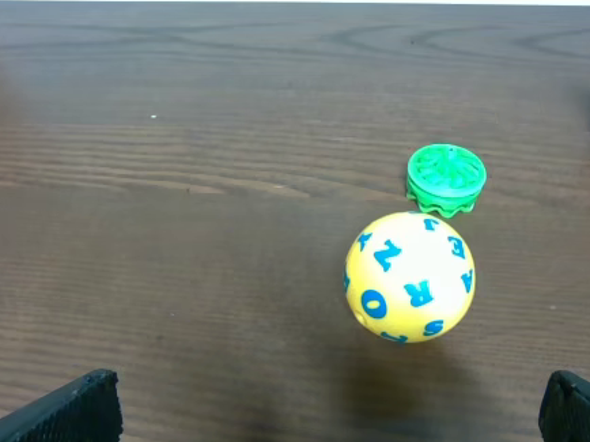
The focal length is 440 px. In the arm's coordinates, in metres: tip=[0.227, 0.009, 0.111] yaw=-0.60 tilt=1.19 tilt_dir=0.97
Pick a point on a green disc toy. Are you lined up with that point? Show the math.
Green disc toy: pixel (443, 177)
Where the gripper would land if lowered vertically: below the picture
Gap right in the picture ≈ 0.079 m
Gap up in the picture ≈ 0.187 m
Picture right, in the arm's axes = (cos(yaw), sin(yaw)) = (cos(-0.60), sin(-0.60)) = (0.825, -0.565)
Picture up, in the arm's axes = (-sin(yaw), cos(yaw)) = (0.565, 0.825)
Move = gap right * picture right + gap up * picture up = 0.079 * (0.825, -0.565) + 0.187 * (0.565, 0.825) = (0.171, 0.110) m
New position = tip + move = (0.227, 0.009) + (0.171, 0.110) = (0.398, 0.119) m
Distance to move = sqrt(0.171^2 + 0.110^2) = 0.203 m
Lined up (within 0.02 m)? 0.203 >= 0.02, so no
